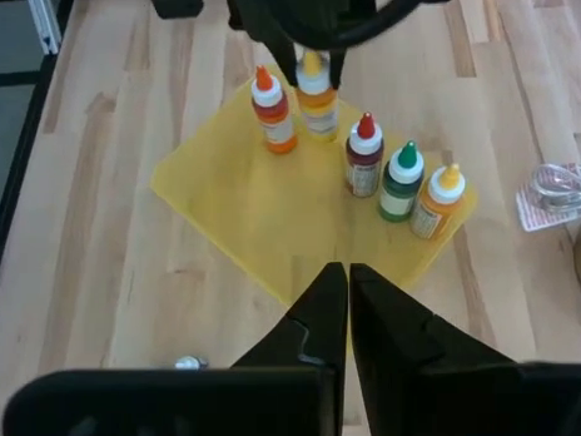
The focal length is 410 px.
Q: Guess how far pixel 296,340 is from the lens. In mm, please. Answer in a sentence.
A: Pixel 296,340 sits 66mm from the camera.
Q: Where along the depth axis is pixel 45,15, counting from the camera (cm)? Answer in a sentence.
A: Pixel 45,15 appears at a camera distance of 55.0cm.
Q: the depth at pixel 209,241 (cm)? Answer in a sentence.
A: Pixel 209,241 has a depth from the camera of 43.2cm.
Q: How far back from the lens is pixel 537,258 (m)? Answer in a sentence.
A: The range from the camera to pixel 537,258 is 0.378m.
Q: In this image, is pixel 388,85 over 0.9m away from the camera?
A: No.
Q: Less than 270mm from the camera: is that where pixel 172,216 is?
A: No.
